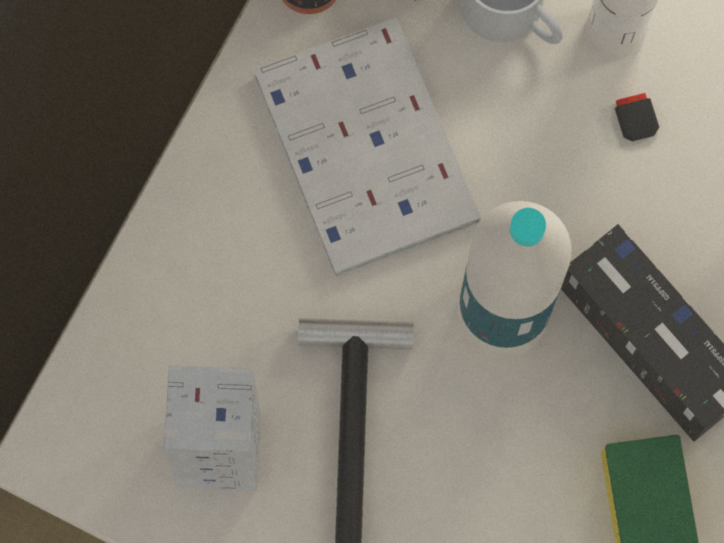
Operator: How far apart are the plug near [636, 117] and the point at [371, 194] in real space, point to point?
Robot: It's about 0.9 feet.
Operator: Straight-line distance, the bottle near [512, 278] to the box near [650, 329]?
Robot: It's about 0.8 feet.
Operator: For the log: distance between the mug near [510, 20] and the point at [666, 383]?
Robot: About 1.3 feet, straight-line.
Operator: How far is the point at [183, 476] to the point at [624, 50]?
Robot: Looks like 2.0 feet.
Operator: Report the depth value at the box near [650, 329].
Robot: The camera is 7.3 feet from the box near [650, 329].
